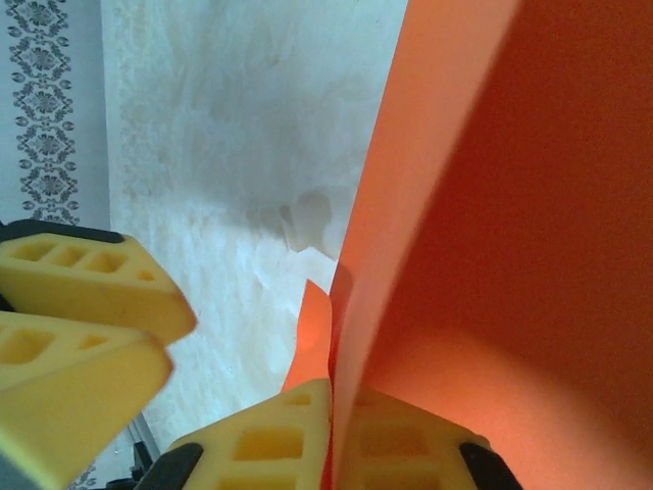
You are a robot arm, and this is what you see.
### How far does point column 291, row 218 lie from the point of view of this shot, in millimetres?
180 mm.

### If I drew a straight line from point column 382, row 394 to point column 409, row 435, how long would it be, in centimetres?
1.3 cm.

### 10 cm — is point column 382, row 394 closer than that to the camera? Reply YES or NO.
YES.

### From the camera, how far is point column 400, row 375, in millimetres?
118 mm.

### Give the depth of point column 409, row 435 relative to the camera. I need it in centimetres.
6.9 cm.

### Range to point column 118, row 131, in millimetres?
488 mm.

